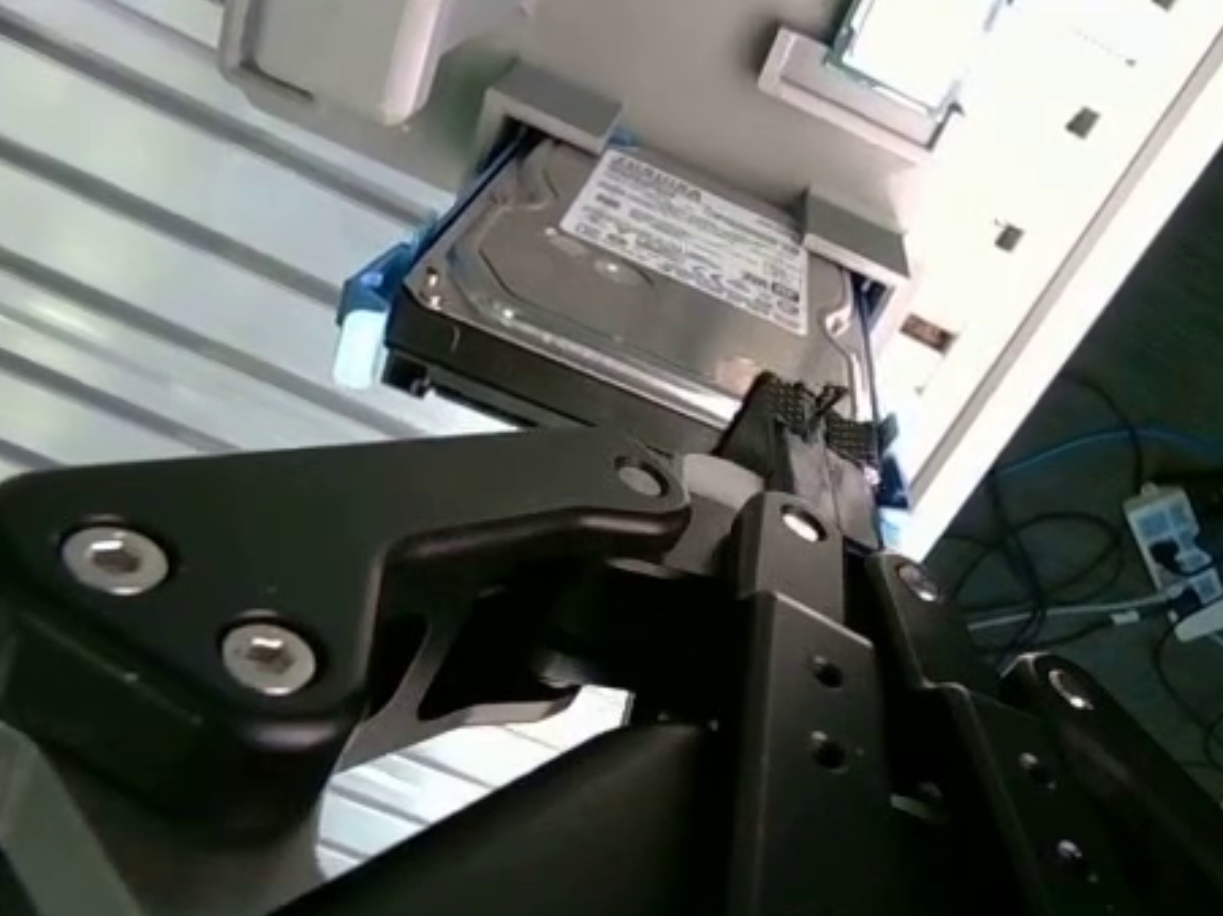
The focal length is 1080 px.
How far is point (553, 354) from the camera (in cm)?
20.3
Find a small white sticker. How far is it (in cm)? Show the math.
Position in the image: (645, 216)
Edge pixels: (584, 187), (804, 288)
Size in the image = √((804 − 584)² + (288 − 187)²) = 242 px
Real size ≈ 6.1 cm
Distance from the camera = focal length × real size / size in the image = 1080 × 6.1 / 242 = 27.2 cm
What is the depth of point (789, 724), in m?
0.086
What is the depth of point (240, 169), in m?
0.341
